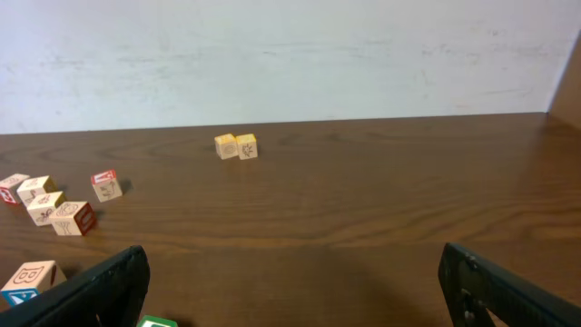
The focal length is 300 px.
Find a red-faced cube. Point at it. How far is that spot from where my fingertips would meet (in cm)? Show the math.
Where the fingertips would meet: pixel (287, 270), depth: about 9.5 cm
Red-faced cube: pixel (104, 184), depth: about 40.1 cm
Forward = object depth - fingertip depth = 40.1 - 9.5 = 30.6 cm
Right of the fingertips: about -25.1 cm
Down from the fingertips: about -0.4 cm
Distance = sqrt(forward^2 + right^2 + down^2) = sqrt(30.6^2 + (-25.1)^2 + (-0.4)^2) = 39.6 cm
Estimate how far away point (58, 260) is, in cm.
31.9
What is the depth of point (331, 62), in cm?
56.0
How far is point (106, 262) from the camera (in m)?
0.078
